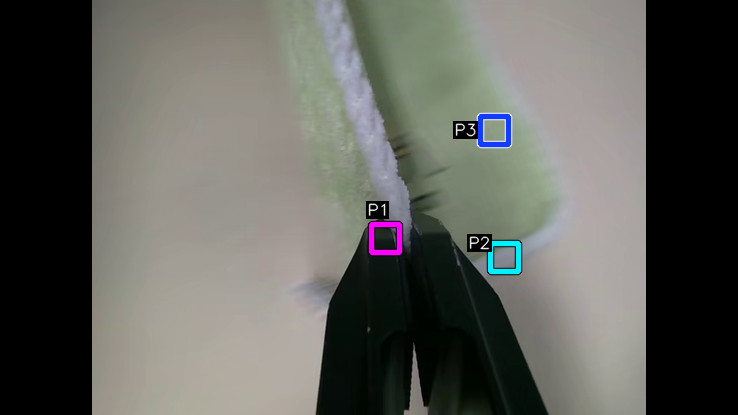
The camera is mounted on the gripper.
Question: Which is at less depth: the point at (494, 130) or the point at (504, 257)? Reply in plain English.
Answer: The point at (504, 257).

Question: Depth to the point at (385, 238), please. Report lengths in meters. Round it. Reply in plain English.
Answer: 0.08 m.

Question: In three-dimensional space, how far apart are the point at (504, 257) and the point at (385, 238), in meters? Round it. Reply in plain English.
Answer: It's about 0.12 m.

